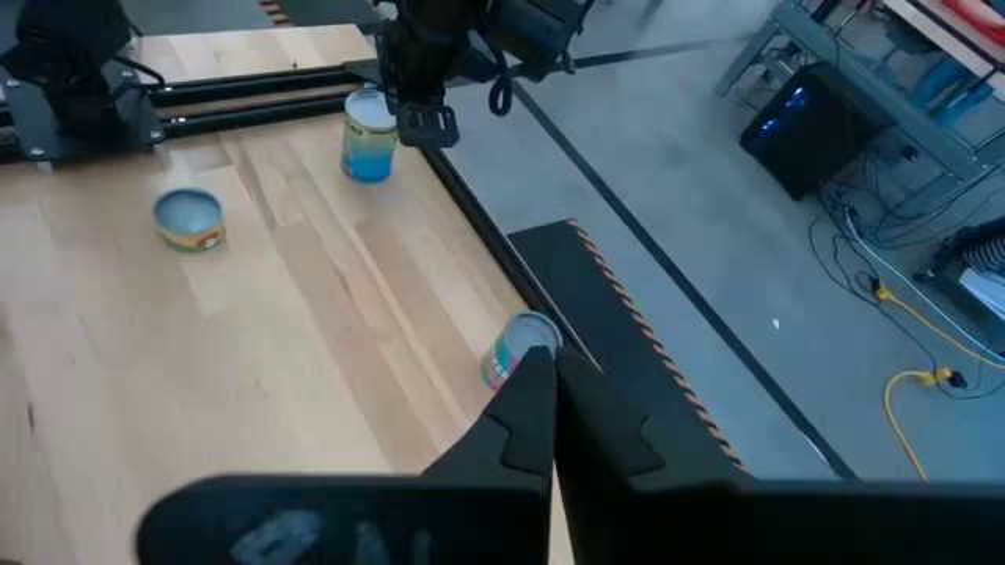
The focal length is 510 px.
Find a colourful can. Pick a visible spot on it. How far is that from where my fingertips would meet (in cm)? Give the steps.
Where the fingertips would meet: at (551, 364), depth ≈ 10.9 cm
Colourful can: at (186, 206), depth ≈ 53.7 cm
Forward = object depth - fingertip depth = 53.7 - 10.9 = 42.8 cm
Right of the fingertips ≈ -34.7 cm
Down from the fingertips ≈ -9.4 cm
Straight-line distance = √(forward² + right² + down²) = √(42.8² + (-34.7)² + (-9.4)²) = 55.9 cm
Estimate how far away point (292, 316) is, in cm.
54.2
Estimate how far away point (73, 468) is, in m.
0.412
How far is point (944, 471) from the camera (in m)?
1.949
